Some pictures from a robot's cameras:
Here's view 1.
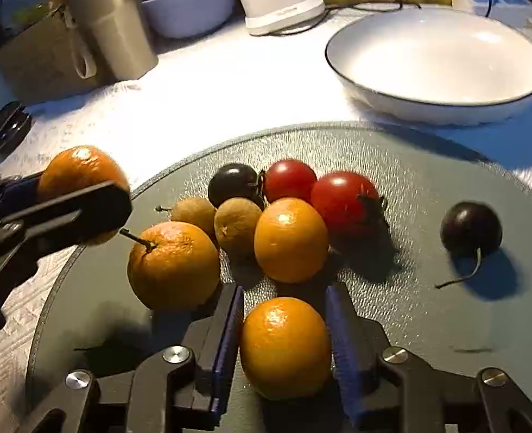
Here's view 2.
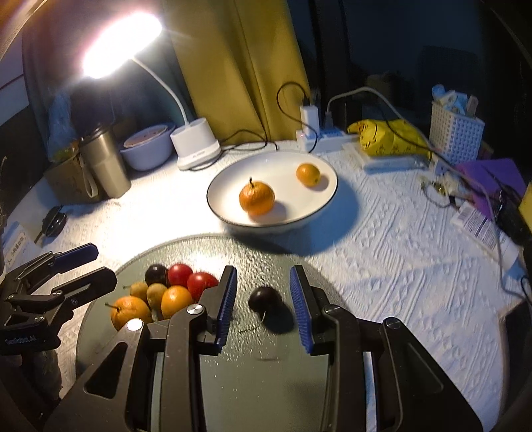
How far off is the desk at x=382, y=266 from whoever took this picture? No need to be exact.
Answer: Somewhere near 178 mm.
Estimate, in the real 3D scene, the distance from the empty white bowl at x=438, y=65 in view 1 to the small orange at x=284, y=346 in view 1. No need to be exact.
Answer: Looks like 247 mm.
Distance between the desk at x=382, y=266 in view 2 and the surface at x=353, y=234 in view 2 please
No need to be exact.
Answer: It comes to 52 mm.
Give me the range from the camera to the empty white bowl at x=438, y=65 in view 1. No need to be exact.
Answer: I'd estimate 226 mm.
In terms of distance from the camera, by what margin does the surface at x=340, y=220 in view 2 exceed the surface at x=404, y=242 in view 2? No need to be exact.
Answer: 46 mm more distance.
